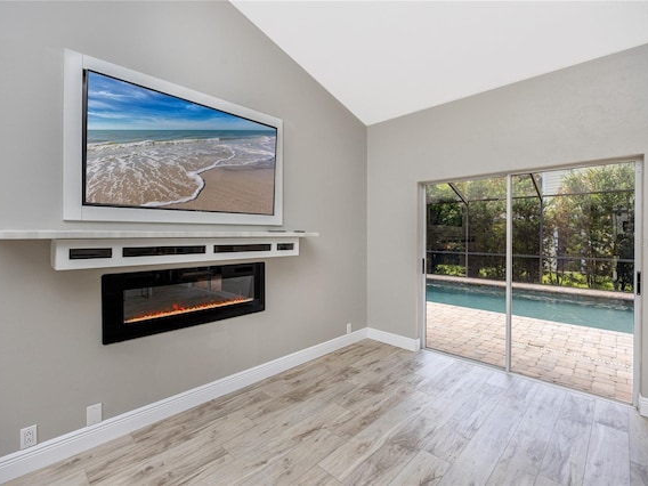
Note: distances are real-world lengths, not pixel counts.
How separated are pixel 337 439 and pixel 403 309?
2.08m

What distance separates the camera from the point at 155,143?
92.4 inches

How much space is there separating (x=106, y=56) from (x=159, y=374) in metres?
2.31

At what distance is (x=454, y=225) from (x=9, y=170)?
12.8 ft

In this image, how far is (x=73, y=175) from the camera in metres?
2.00

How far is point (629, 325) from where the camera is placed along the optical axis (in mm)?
2820

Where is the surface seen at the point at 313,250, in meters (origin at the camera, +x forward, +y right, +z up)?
(3.64, -0.13, -0.08)

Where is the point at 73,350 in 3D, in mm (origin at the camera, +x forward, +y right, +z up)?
(2023, -1625, -699)

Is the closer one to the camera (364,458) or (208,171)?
(364,458)

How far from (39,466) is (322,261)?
277 cm

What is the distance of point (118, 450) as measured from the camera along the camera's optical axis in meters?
2.08

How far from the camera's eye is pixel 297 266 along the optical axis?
3.47 m

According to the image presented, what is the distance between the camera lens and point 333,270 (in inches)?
153

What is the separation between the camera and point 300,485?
71.8 inches

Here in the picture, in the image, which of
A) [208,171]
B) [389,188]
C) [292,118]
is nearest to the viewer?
[208,171]

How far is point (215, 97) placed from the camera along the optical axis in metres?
2.73

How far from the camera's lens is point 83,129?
6.62 ft

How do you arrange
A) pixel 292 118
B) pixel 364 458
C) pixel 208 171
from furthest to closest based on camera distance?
1. pixel 292 118
2. pixel 208 171
3. pixel 364 458

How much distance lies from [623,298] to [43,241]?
4.43 meters

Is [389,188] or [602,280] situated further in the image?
[389,188]

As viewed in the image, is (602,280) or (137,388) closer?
(137,388)

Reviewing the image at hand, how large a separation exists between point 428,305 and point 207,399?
269 cm

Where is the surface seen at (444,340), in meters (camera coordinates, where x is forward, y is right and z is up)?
(3.95, 1.47, -1.20)
